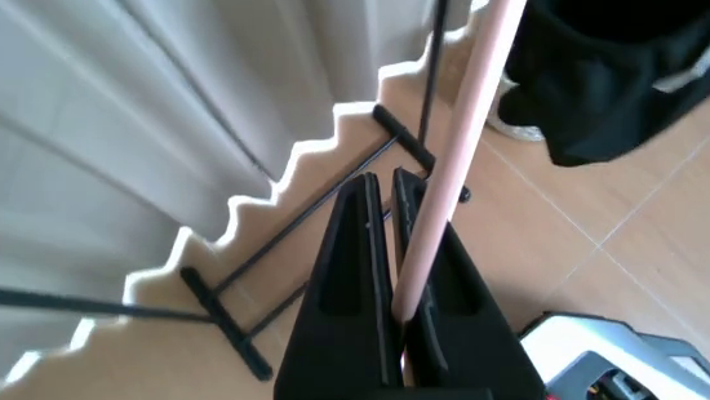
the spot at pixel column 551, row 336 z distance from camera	0.861 m
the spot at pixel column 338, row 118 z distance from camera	1.421 m
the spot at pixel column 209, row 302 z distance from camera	1.248 m
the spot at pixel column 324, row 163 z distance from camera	1.393 m
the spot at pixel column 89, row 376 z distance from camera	1.241 m
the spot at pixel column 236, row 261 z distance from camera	1.315 m
